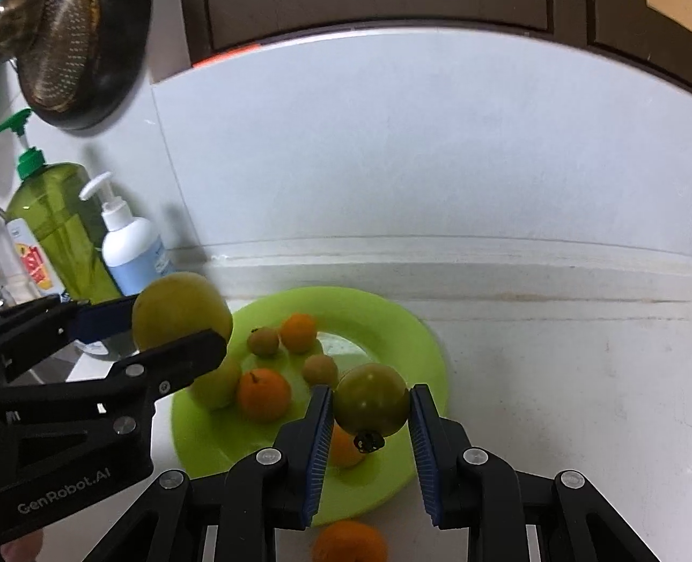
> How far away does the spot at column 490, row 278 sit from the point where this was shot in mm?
I'd say 295 millimeters.
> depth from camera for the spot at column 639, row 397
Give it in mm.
It's 188 millimeters away.
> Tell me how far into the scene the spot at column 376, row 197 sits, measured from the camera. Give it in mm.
Roughly 282 millimeters.
